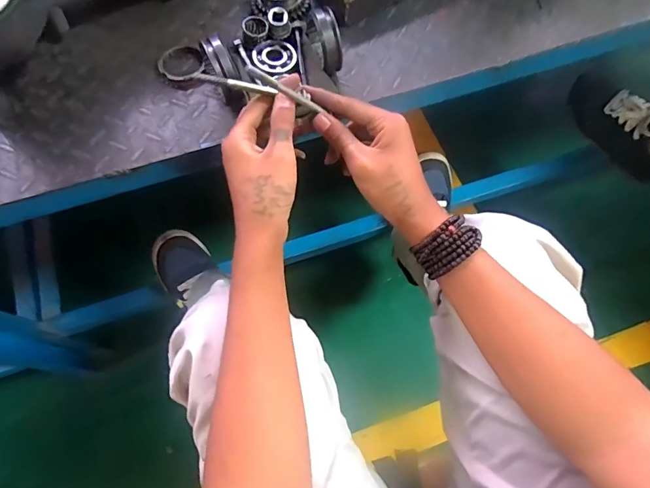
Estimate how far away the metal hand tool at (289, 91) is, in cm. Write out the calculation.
Edges: (246, 67), (324, 112)
Physical size across the line of sight: about 8.1 cm
Size in pixels = sqrt((324 - 246)^2 + (112 - 67)^2) = 90 px
Focal length: about 430 px
Depth = focal length * physical size / size in pixels = 430 * 8.1 / 90 = 38.7 cm
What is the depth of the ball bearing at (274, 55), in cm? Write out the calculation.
Edges: (251, 57), (297, 57)
Physical size across the line of sight: about 5.5 cm
Size in pixels = 297 - 251 = 46 px
Depth = focal length * physical size / size in pixels = 430 * 5.5 / 46 = 51.4 cm
